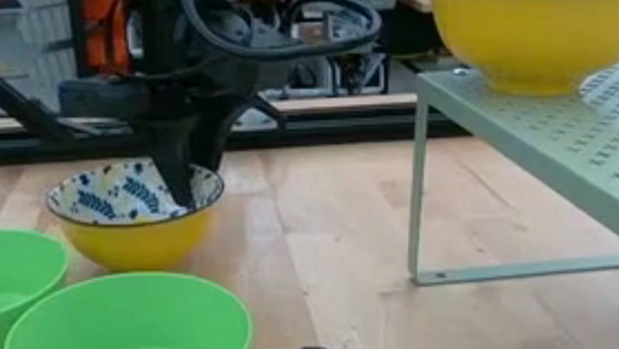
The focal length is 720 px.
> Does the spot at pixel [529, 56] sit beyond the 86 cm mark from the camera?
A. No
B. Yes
A
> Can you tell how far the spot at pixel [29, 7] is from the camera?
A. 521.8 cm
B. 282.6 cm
B
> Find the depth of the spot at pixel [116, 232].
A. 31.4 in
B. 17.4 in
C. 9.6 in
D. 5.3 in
B
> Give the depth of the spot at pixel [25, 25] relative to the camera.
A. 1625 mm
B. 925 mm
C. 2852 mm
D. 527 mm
C
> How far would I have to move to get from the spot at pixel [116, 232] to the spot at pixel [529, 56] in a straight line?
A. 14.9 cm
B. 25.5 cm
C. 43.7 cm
B
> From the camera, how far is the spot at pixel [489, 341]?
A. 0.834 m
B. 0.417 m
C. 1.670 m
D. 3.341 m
B
